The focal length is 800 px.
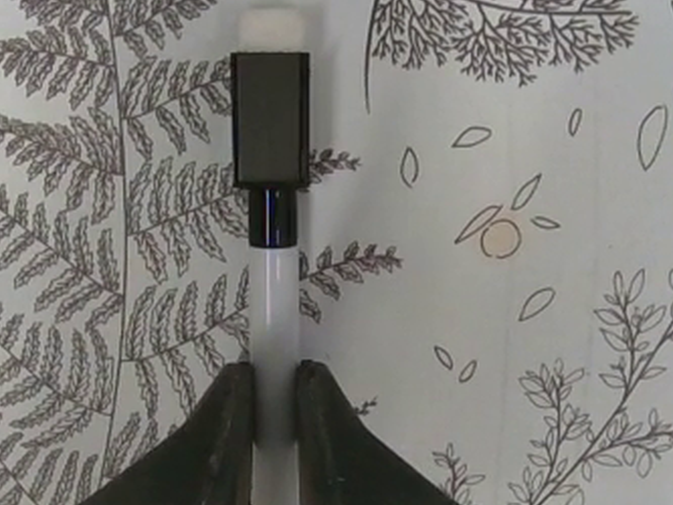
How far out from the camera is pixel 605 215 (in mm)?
148

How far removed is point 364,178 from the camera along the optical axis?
0.479ft

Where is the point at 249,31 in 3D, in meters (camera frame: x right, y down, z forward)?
(-0.015, -0.038, 0.138)

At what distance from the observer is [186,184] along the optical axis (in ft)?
0.477

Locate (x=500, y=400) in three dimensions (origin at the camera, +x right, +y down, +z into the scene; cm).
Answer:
(3.1, 2.8, 15.3)

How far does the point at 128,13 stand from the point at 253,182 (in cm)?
4.0

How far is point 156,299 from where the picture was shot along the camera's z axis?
0.149m

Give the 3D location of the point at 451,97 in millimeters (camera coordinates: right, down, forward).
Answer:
(20, -27, 144)

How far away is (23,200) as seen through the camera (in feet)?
0.477

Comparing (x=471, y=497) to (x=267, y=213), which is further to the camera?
(x=471, y=497)

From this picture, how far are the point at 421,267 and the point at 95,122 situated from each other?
0.065 meters

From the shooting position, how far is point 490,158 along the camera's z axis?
5.74 inches

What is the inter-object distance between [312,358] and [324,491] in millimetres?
66

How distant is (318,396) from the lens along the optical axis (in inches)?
4.67

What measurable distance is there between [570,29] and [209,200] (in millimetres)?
71

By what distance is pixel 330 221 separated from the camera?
147mm

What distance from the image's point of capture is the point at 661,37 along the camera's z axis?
0.143 meters

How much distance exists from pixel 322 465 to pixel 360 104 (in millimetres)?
73

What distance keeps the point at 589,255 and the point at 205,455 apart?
3.40 inches
